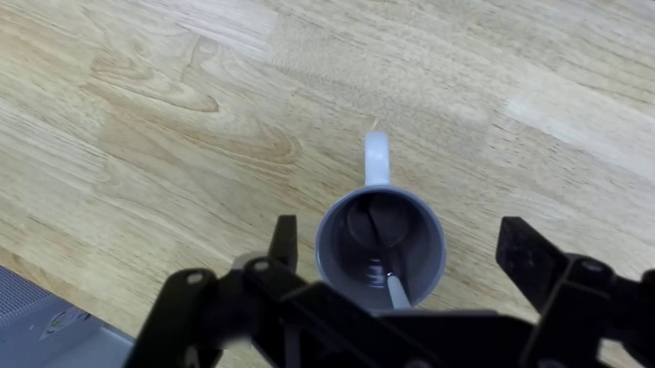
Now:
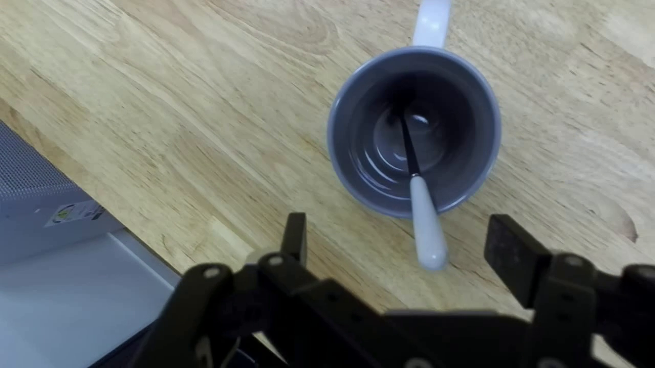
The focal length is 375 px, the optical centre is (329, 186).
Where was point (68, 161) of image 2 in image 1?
[77, 292]
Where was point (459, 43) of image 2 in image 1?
[400, 137]
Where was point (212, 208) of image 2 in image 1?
hidden
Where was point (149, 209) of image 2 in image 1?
hidden
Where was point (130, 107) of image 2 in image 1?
[129, 234]
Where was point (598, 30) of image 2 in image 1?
[503, 112]
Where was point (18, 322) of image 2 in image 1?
out of view
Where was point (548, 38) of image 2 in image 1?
[468, 123]
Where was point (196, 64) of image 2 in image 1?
[183, 188]
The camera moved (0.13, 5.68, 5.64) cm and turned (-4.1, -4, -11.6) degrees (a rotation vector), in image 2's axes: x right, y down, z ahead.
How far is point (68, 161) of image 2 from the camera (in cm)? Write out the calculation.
In image 1: (77, 292)
Lens distortion: small
Without the rotation = (77, 292) rotated by (4.1, 4, 11.6) degrees = (104, 213)
Disparity in y = 213 - 161 = 52 px
Pixels from centre = 213 - 186 = 27 px
Depth = (focal length * move down - pixels from centre * move ahead) / disparity = (375 * 5.68 - 27 * 5.64) / 52 = (2130 - 152.28) / 52 = 1977.72 / 52 = 38.0 cm
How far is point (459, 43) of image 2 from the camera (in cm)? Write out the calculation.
In image 1: (400, 137)
Lens distortion: small
Without the rotation = (400, 137) rotated by (4.1, 4, 11.6) degrees = (440, 127)
Disparity in y = 127 - 43 = 84 px
Pixels from centre = 127 - 186 = -59 px
Depth = (focal length * move down - pixels from centre * move ahead) / disparity = (375 * 5.68 - (-59) * 5.64) / 84 = (2130 - (-332.76)) / 84 = 2462.76 / 84 = 29.3 cm
